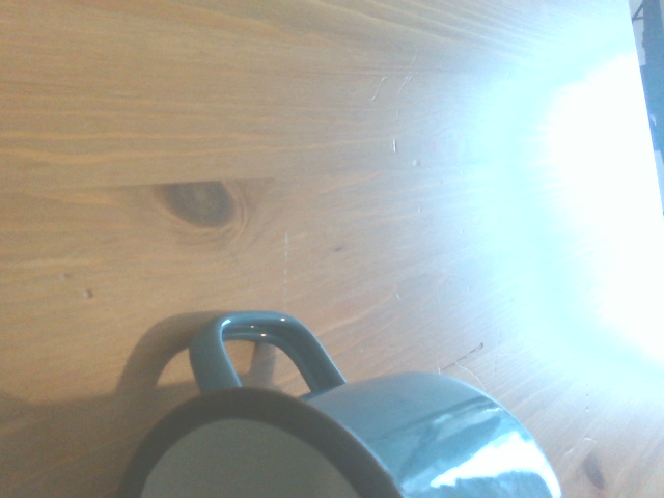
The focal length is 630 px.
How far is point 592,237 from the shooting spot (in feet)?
1.50

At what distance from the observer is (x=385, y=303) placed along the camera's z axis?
0.25m

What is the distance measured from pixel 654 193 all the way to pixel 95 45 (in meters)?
0.59

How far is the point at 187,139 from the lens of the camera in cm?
18.4

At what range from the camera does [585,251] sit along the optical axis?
17.41 inches

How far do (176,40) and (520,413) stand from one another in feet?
0.82

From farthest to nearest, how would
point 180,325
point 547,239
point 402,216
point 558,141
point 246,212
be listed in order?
point 558,141 > point 547,239 > point 402,216 > point 246,212 > point 180,325

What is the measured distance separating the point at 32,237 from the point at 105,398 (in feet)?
0.14

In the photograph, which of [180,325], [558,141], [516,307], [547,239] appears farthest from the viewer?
[558,141]

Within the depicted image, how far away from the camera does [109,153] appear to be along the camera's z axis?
0.16 metres

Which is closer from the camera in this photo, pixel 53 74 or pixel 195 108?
pixel 53 74

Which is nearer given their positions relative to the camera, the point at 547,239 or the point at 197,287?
the point at 197,287

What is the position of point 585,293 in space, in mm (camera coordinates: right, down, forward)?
(175, 25, 431)

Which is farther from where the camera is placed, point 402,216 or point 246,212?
point 402,216

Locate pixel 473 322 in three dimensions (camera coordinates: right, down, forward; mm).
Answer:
(70, 32, 303)

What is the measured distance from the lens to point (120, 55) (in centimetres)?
17.0

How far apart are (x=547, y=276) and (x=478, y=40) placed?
5.68 inches

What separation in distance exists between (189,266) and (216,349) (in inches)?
1.09

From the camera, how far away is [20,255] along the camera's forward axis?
14.3 cm

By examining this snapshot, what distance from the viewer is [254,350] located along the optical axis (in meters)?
0.19

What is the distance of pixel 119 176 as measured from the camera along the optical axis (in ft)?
0.54

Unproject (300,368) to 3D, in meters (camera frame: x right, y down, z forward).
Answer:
(-0.009, 0.035, 0.197)

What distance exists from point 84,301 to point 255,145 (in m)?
0.08
